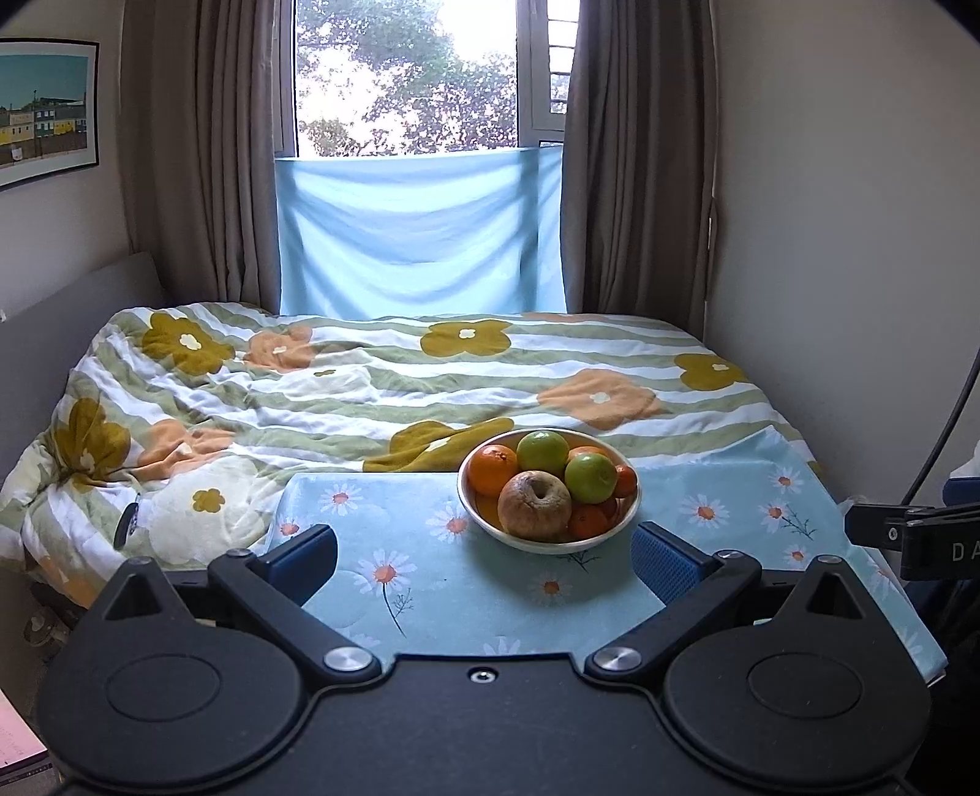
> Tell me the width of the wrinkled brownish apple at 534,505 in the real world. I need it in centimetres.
7.1 centimetres
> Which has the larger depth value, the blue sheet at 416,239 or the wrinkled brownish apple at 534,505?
the blue sheet
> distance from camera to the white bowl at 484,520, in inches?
17.2 inches
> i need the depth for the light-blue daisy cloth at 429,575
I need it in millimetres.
424 millimetres
